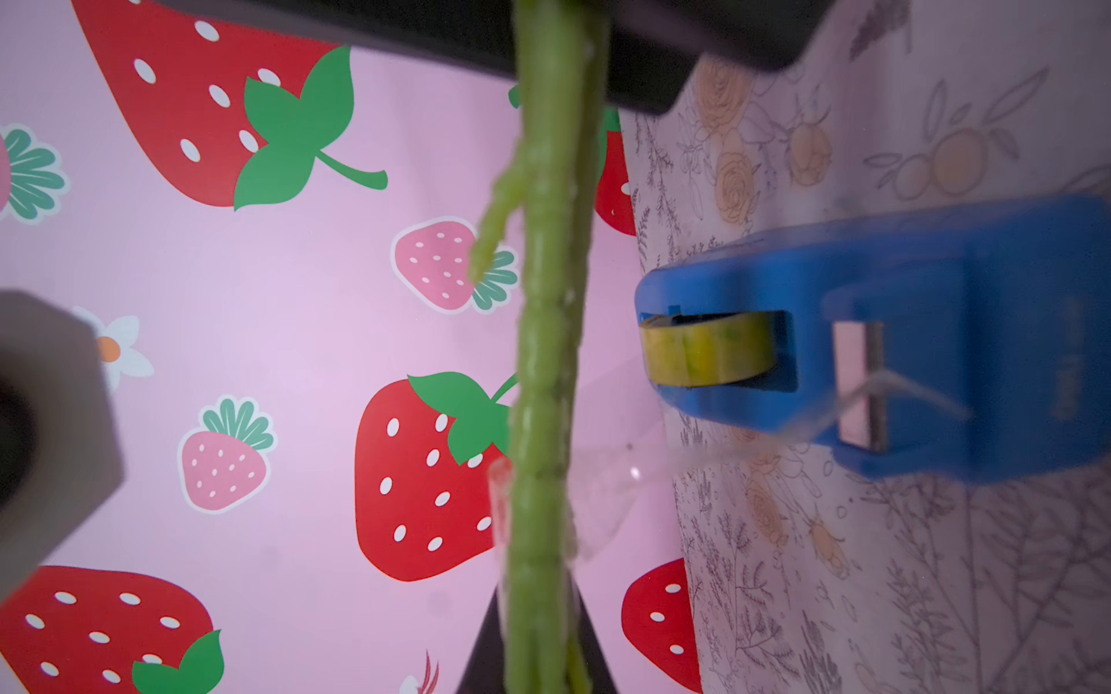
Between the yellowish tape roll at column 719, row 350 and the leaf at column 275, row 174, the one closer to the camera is the yellowish tape roll.
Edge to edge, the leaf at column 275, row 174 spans 5cm.
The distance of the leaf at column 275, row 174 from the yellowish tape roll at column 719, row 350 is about 32cm.
